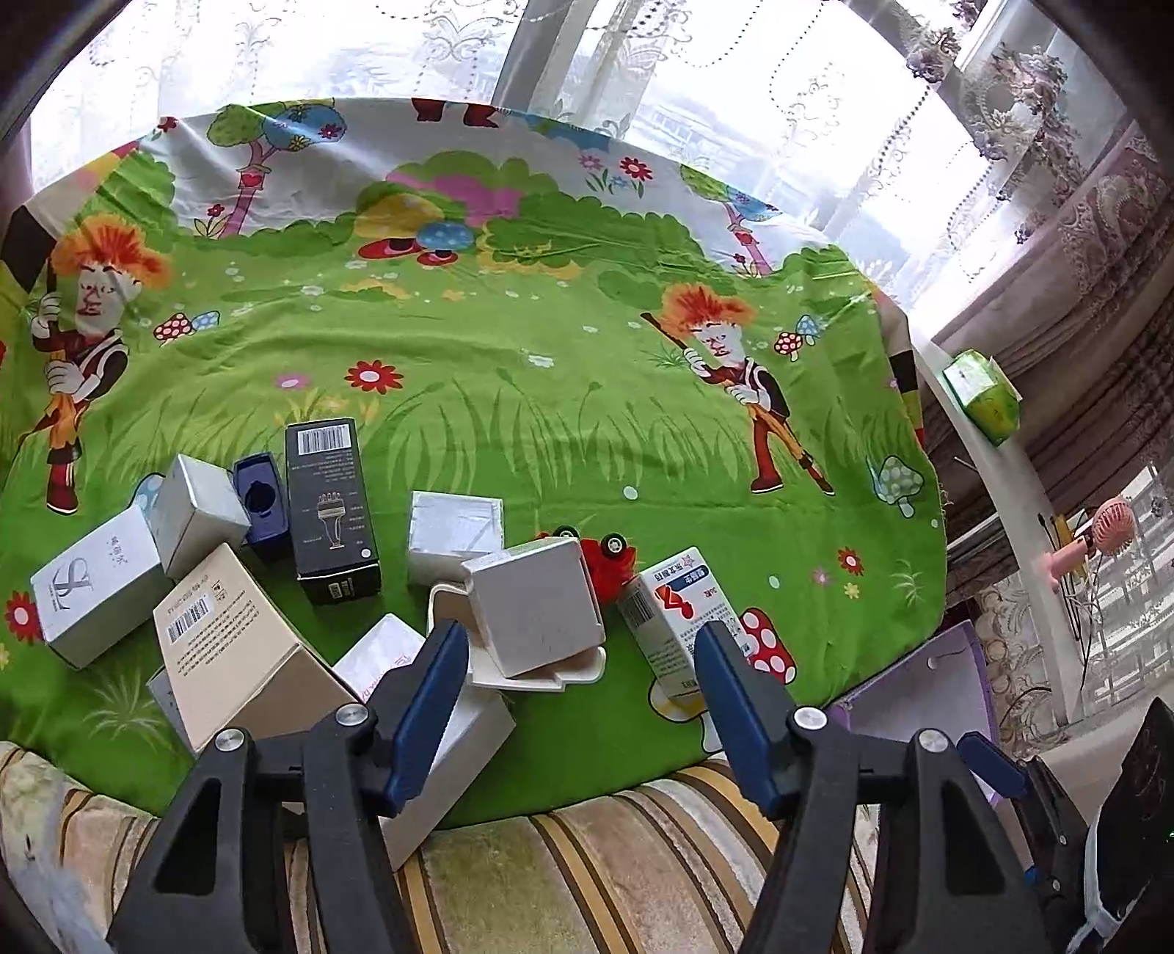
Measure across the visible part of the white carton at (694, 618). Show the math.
Physical span ≈ 5.3 cm
Edge pixels: (641, 649), (727, 600)
Apparent span = √((727 - 641)² + (649 - 600)²) = 99 px
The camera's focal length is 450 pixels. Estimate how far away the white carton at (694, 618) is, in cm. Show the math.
Distance = focal length · physical span / apparent span = 450 · 5.3 / 99 = 24.1 cm
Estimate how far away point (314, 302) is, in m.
0.29
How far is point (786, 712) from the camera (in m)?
0.08
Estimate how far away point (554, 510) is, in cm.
27.0
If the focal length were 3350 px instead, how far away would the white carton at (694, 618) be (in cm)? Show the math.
Distance = focal length · physical span / apparent span = 3350 · 5.3 / 99 = 179.3 cm
